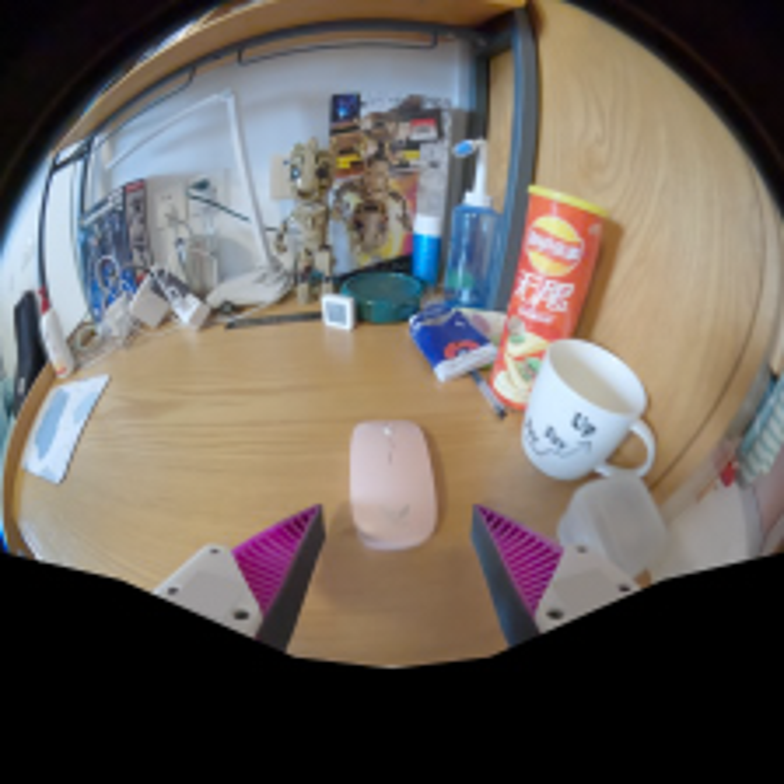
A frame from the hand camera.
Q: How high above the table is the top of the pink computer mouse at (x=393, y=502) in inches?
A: It reaches 0.8in.
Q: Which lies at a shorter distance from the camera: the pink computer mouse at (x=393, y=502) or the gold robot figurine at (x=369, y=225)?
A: The pink computer mouse, by the look of it.
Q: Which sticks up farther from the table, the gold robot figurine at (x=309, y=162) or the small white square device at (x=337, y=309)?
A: It's the gold robot figurine.
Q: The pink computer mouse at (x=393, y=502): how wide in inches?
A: About 2.3in.
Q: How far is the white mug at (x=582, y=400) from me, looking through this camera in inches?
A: I'd estimate 7.0in.
